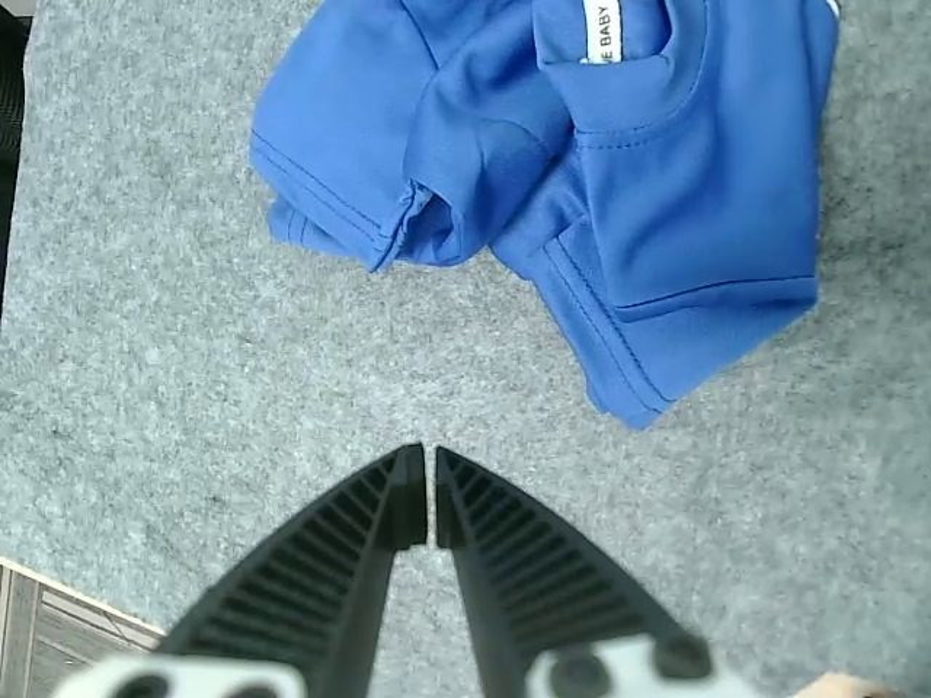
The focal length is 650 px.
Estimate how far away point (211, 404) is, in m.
0.324
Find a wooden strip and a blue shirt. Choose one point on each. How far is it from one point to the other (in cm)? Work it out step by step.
Wooden strip: at (58, 640), depth ≈ 122.6 cm
Blue shirt: at (627, 189), depth ≈ 20.1 cm
Gap across the image ≈ 99.9 cm
Depth gap = 122.6 − 20.1 = 102.5 cm
Total distance = √(gap across the image² + depth gap²) = √(99.9² + 102.5²) = 143.1 cm
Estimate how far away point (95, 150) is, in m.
0.341
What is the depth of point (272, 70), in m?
0.304
